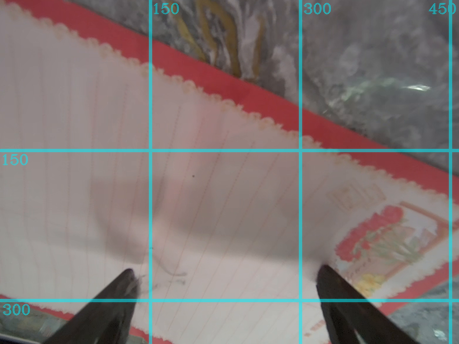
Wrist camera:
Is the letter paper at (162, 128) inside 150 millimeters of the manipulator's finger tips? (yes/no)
yes
